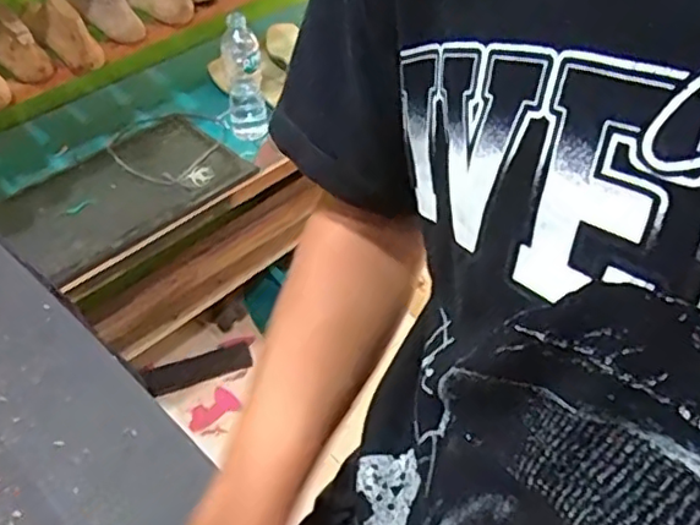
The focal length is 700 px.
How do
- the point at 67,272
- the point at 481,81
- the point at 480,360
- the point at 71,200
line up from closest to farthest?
the point at 481,81 < the point at 480,360 < the point at 67,272 < the point at 71,200

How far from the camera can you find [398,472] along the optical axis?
373 mm

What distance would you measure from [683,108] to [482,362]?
12.0cm

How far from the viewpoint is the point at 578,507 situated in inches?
10.02

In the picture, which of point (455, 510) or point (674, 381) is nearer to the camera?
point (674, 381)

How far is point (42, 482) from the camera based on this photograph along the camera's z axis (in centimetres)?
49.5

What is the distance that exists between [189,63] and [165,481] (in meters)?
1.143

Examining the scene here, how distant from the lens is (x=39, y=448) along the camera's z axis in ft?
1.681

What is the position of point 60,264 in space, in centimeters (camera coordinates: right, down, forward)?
(-43.5, 0.4, 102.1)

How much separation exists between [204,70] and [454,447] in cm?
124.4

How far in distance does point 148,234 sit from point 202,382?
25.11 inches

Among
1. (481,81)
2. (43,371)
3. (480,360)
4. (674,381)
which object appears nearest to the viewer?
(674,381)

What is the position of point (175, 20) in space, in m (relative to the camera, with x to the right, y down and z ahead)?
(-0.271, -0.377, 1.049)

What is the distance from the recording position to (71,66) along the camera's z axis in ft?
3.089

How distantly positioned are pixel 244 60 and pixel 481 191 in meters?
1.009

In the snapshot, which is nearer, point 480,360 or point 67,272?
point 480,360

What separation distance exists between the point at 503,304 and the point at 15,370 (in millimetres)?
460

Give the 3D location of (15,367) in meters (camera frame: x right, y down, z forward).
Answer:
(-0.277, 0.087, 0.563)

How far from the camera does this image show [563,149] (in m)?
0.211

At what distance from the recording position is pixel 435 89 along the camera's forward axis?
26.6cm

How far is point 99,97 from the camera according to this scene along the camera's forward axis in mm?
1377

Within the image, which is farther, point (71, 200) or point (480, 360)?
point (71, 200)

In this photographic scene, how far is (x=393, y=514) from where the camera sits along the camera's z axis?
0.365m
